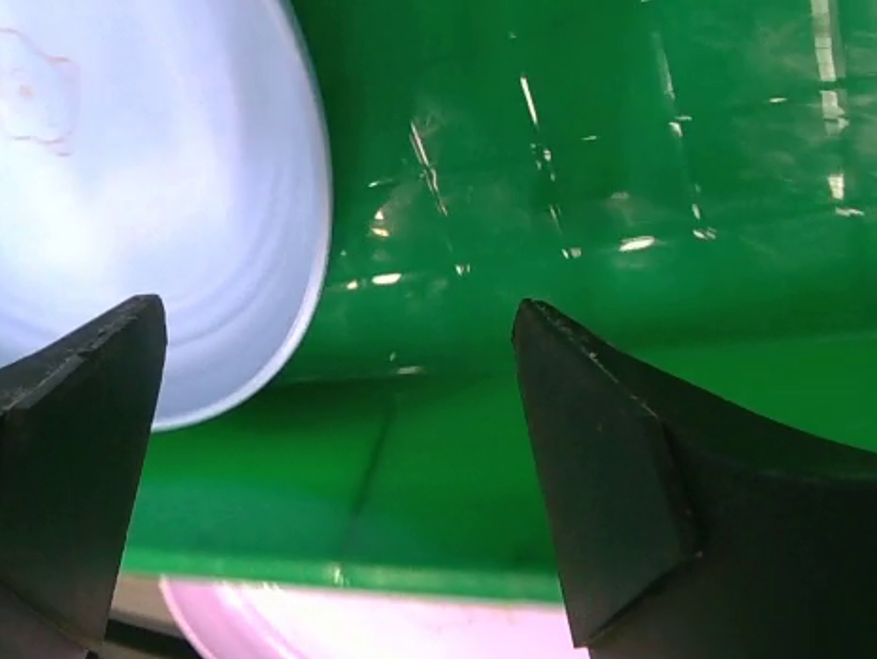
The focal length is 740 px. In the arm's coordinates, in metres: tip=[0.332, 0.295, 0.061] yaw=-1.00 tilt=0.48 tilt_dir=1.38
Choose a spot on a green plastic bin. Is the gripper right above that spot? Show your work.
Green plastic bin: at (621, 17)
Going straight down, the gripper lands at: (394, 223)
Error right in the image ≈ 0.043 m
Error up in the image ≈ 0.054 m
Image right, in the arm's axes = (cos(yaw), sin(yaw)) = (cos(-1.00), sin(-1.00)) = (0.540, -0.841)
Image up, in the arm's axes = (-sin(yaw), cos(yaw)) = (0.841, 0.540)
Move = error right × image right + error up × image up = 0.043 × (0.540, -0.841) + 0.054 × (0.841, 0.540) = (0.069, -0.007) m
New position = tip + move = (0.332, 0.295) + (0.069, -0.007) = (0.401, 0.288) m
Distance to move = √(0.069² + (-0.007)²) = 0.069 m
Lined up (within 0.02 m)? 0.069 ≥ 0.02, so no
